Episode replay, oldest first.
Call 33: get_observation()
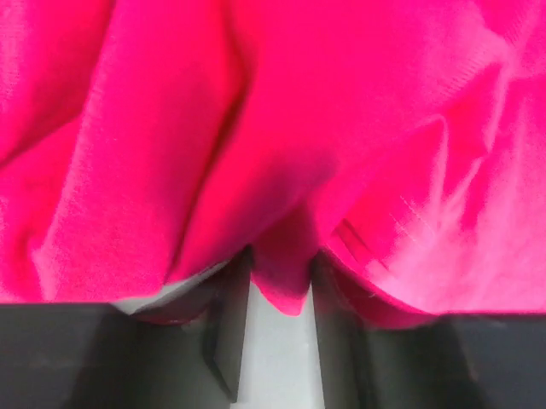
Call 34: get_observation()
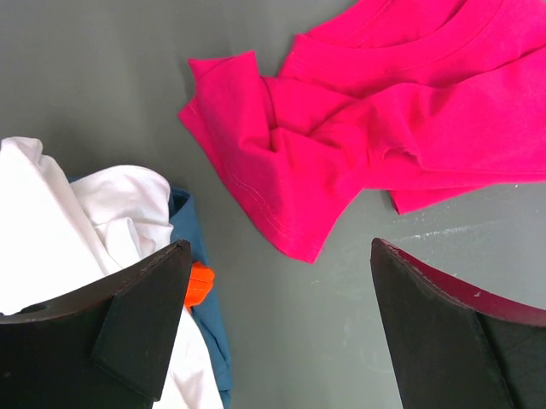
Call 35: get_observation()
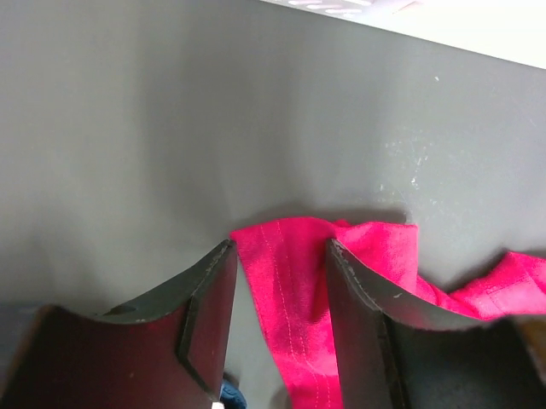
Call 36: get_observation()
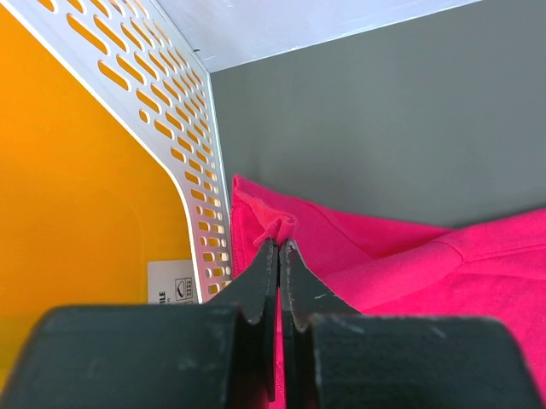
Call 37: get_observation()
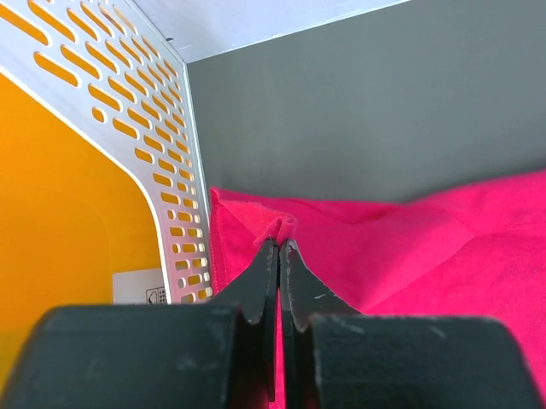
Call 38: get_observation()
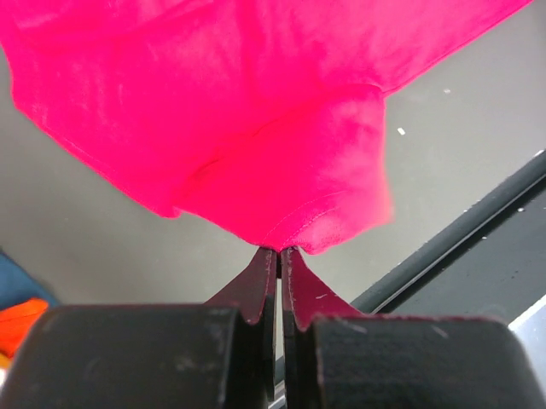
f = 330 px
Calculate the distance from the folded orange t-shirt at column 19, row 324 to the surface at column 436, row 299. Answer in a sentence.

Measured in 3D, the distance from the folded orange t-shirt at column 19, row 324 to the surface at column 436, row 299 is 0.396 m.

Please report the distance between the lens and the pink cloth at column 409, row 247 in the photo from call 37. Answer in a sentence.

The z-distance from the camera to the pink cloth at column 409, row 247 in the photo from call 37 is 0.235 m.

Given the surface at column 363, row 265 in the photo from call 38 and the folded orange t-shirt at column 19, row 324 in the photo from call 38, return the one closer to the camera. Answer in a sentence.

The nearer to the camera, of the surface at column 363, row 265 in the photo from call 38 and the folded orange t-shirt at column 19, row 324 in the photo from call 38, is the folded orange t-shirt at column 19, row 324 in the photo from call 38.

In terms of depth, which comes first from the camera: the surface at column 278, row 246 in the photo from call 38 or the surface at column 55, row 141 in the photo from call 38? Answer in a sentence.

Weighing the surface at column 278, row 246 in the photo from call 38 against the surface at column 55, row 141 in the photo from call 38 for camera distance, the nearer is the surface at column 278, row 246 in the photo from call 38.

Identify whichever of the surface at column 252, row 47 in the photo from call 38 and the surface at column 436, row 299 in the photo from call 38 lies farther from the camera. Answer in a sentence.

Of the pair the surface at column 252, row 47 in the photo from call 38 and the surface at column 436, row 299 in the photo from call 38, the one farther out is the surface at column 436, row 299 in the photo from call 38.

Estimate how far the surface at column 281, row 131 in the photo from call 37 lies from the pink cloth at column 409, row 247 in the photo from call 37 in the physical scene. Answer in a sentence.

Going straight from the pink cloth at column 409, row 247 in the photo from call 37 to the surface at column 281, row 131 in the photo from call 37 covers 0.147 m.

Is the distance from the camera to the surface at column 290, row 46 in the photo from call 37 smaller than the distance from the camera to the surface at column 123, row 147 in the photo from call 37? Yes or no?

no

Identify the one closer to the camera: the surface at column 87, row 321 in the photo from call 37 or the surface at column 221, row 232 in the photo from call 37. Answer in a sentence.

When the surface at column 87, row 321 in the photo from call 37 and the surface at column 221, row 232 in the photo from call 37 are compared by distance to the camera, the closer is the surface at column 87, row 321 in the photo from call 37.

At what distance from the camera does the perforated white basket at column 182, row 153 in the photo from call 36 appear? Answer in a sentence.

The photo places the perforated white basket at column 182, row 153 in the photo from call 36 at a depth of 0.245 m.

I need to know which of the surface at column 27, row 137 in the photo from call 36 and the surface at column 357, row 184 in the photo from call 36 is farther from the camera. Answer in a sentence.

Of the two, the surface at column 27, row 137 in the photo from call 36 and the surface at column 357, row 184 in the photo from call 36, the farther is the surface at column 357, row 184 in the photo from call 36.

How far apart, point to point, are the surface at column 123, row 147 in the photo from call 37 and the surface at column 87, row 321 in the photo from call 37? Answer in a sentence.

Between the surface at column 123, row 147 in the photo from call 37 and the surface at column 87, row 321 in the photo from call 37, the distance is 0.182 m.

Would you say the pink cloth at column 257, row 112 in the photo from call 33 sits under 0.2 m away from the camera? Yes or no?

yes

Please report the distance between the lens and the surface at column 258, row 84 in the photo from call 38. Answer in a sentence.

The distance from the camera to the surface at column 258, row 84 in the photo from call 38 is 0.291 m.

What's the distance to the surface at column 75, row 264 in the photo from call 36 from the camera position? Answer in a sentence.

The depth of the surface at column 75, row 264 in the photo from call 36 is 0.211 m.

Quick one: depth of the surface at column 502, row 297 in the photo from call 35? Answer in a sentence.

The distance from the camera to the surface at column 502, row 297 in the photo from call 35 is 0.156 m.

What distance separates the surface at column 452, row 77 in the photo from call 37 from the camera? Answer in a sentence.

The z-distance from the camera to the surface at column 452, row 77 in the photo from call 37 is 0.277 m.

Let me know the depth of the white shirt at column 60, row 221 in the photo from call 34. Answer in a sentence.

The range from the camera to the white shirt at column 60, row 221 in the photo from call 34 is 0.185 m.

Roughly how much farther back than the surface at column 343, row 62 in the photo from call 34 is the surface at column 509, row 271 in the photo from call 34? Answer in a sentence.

The distance from the camera to the surface at column 509, row 271 in the photo from call 34 exceeds that to the surface at column 343, row 62 in the photo from call 34 by 0.044 m.

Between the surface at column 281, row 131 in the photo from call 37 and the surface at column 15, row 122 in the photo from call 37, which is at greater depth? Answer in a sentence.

Depth comparison of the surface at column 281, row 131 in the photo from call 37 and the surface at column 15, row 122 in the photo from call 37: the farther is the surface at column 281, row 131 in the photo from call 37.

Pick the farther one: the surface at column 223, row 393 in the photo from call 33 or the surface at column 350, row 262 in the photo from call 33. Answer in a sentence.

Ranking the surface at column 223, row 393 in the photo from call 33 and the surface at column 350, row 262 in the photo from call 33 by depth, the farther comes out as the surface at column 350, row 262 in the photo from call 33.

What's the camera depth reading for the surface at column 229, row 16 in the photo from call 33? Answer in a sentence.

The z-distance from the camera to the surface at column 229, row 16 in the photo from call 33 is 0.095 m.

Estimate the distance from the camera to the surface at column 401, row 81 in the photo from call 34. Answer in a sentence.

The distance from the camera to the surface at column 401, row 81 in the photo from call 34 is 0.247 m.

